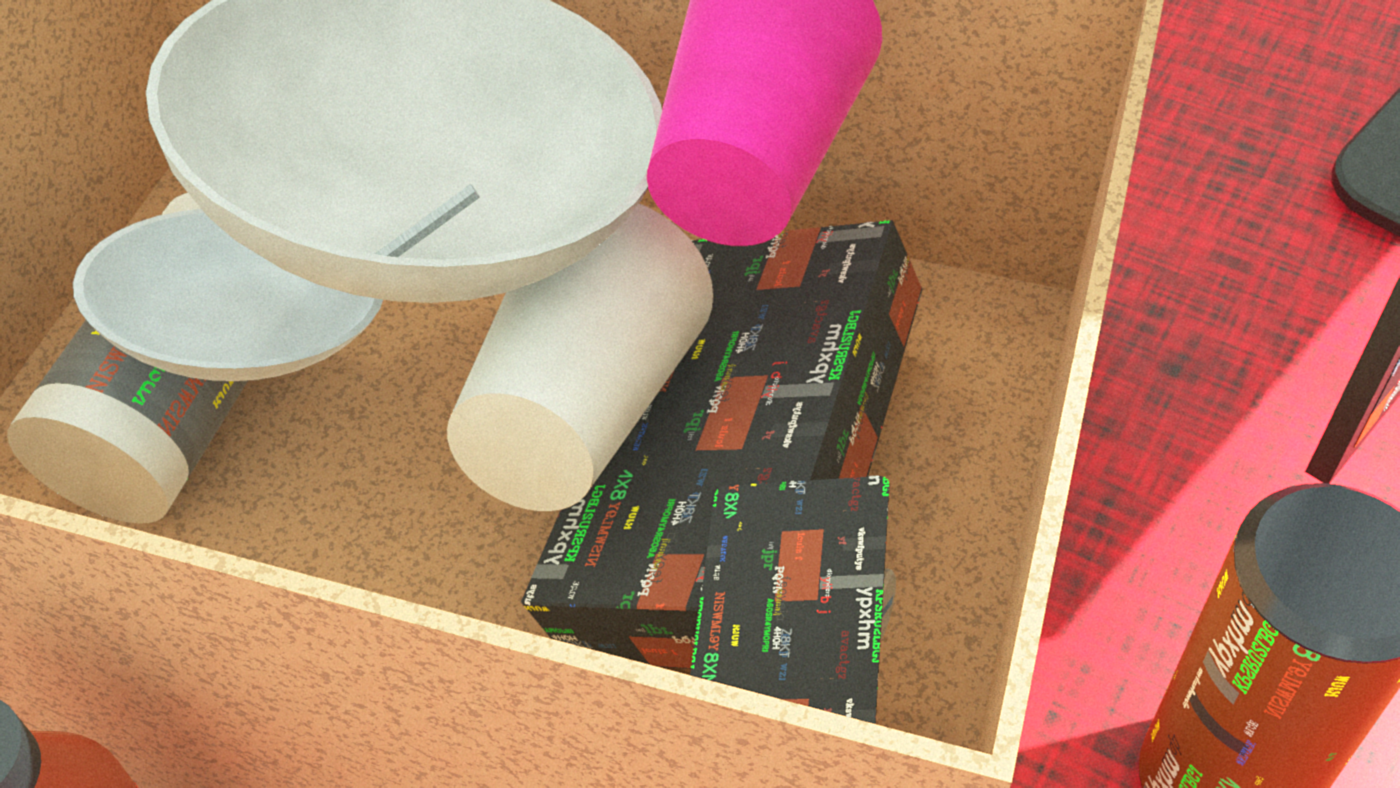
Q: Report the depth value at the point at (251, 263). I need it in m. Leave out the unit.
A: 0.57
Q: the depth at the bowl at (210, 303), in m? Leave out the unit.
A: 0.55
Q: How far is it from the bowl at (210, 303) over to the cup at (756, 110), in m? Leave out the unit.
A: 0.22
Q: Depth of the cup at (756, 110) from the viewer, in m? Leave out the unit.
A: 0.46
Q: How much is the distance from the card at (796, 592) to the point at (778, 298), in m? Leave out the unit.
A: 0.14
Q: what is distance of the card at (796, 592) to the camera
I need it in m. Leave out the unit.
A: 0.45
